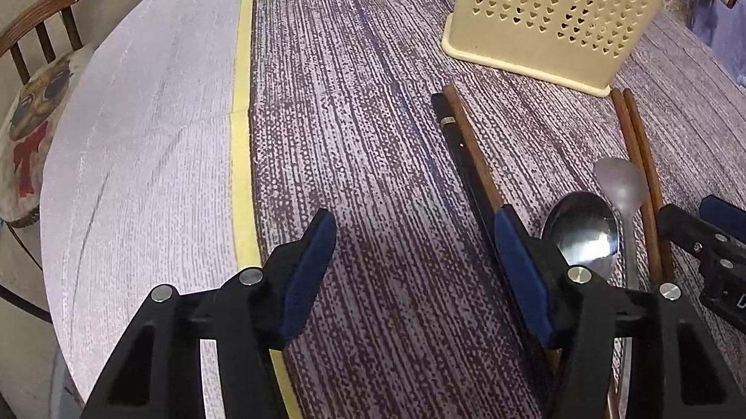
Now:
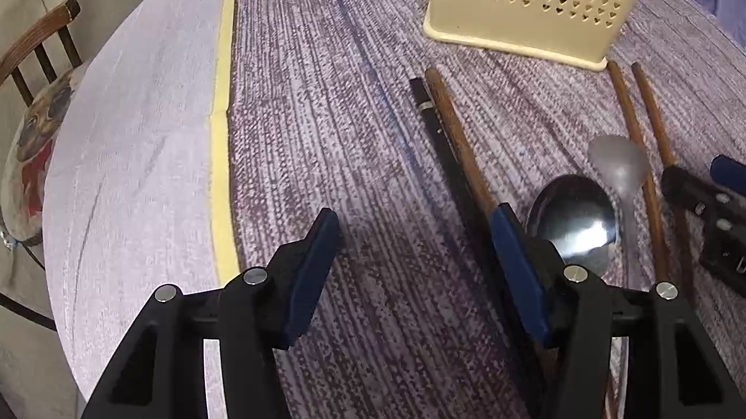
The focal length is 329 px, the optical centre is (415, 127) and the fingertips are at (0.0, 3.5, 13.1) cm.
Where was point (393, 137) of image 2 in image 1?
[415, 148]
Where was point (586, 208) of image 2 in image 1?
[591, 221]
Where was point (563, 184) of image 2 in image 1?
[571, 200]
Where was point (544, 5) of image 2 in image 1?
[559, 33]
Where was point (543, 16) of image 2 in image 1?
[556, 43]
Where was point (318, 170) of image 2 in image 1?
[344, 175]
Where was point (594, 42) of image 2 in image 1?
[601, 70]
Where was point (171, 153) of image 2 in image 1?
[188, 148]
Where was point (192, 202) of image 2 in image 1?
[212, 200]
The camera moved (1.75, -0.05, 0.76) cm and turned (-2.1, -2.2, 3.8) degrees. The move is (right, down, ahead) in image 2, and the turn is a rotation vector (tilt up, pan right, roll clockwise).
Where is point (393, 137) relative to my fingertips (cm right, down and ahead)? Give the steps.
In image 1: (415, 148)
Lens distortion: small
Corrected for the turn = (415, 148) rotated by (2.1, 2.2, -3.8) degrees = (429, 135)
Shift in x = 429 - 393 = 36 px
Pixels from centre = 429 - 415 = 14 px
Depth = (focal length · move right - pixels from centre · move ahead) / shift = (329 · 1.75 - 14 · 0.76) / 36 = (575.75 - 10.64) / 36 = 565.11 / 36 = 15.7 cm
Right of the camera = (x - centre x) · depth / focal length = (393 - 415) · 15.7 / 329 = -1.0 cm
Down from the camera = (y - centre y) · depth / focal length = (137 - 127) · 15.7 / 329 = 0.5 cm
From the fingertips = (right, down, depth) - fingertips = (-1.0, 0.5, 15.7) - (0.0, 3.5, 13.1) = (-1.0, -3.0, 2.6) cm
Would closing now pinch that exact spot? no
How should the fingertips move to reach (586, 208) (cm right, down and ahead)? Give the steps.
In image 1: (591, 221)
Lens distortion: too large to triangulate
Depth by eye ≈ 11.2 cm
Right of the camera ≈ 6.6 cm
Down from the camera ≈ 3.1 cm
From the fingertips = (right, down, depth) - fingertips = (6.6, 3.1, 11.2) - (0.0, 3.5, 13.1) = (6.6, -0.4, -1.9) cm
Would closing now pinch that exact spot? no
